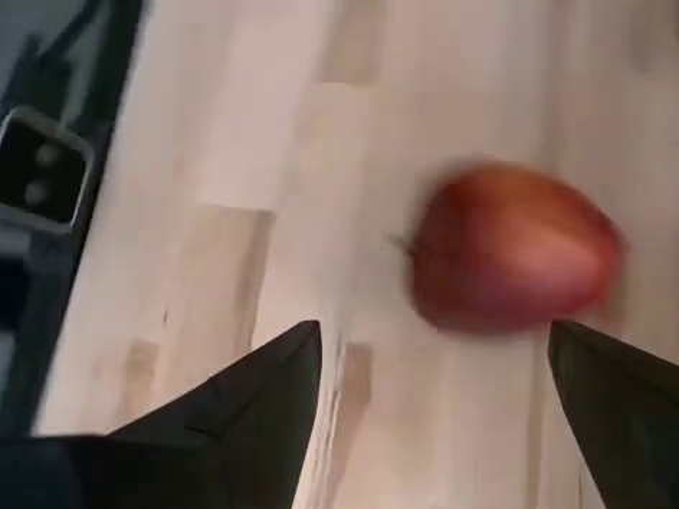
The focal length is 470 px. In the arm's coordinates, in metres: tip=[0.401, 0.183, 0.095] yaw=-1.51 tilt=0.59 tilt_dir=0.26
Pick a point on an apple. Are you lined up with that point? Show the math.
Apple: pixel (514, 249)
Spot straight below the gripper: (454, 352)
Gap right in the image ≈ 0.023 m
Gap up in the image ≈ 0.035 m
Image right, in the arm's axes = (cos(yaw), sin(yaw)) = (cos(-1.51), sin(-1.51)) = (0.061, -0.998)
Image up, in the arm's axes = (-sin(yaw), cos(yaw)) = (0.998, 0.061)
Move = gap right × image right + gap up × image up = 0.023 × (0.061, -0.998) + 0.035 × (0.998, 0.061) = (0.036, -0.021) m
Target = tip + move = (0.401, 0.183) + (0.036, -0.021) = (0.437, 0.162) m
Length of the move = √(0.036² + (-0.021)²) = 0.042 m
Lined up (within 0.02 m)? 0.042 ≥ 0.02, so no
